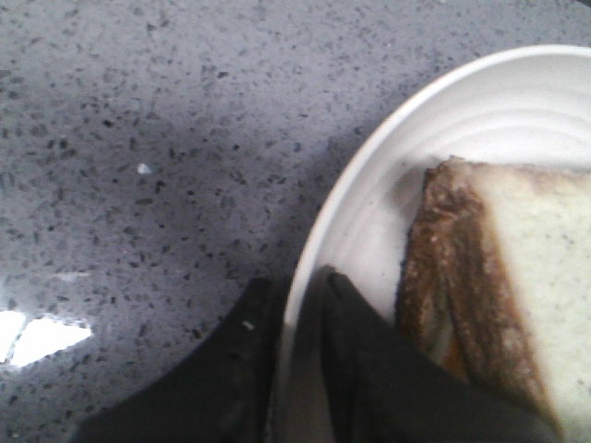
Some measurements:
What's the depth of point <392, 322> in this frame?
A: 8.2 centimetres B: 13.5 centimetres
B
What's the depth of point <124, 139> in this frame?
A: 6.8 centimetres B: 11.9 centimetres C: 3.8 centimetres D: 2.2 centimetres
B
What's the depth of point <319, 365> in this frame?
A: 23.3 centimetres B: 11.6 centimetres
B
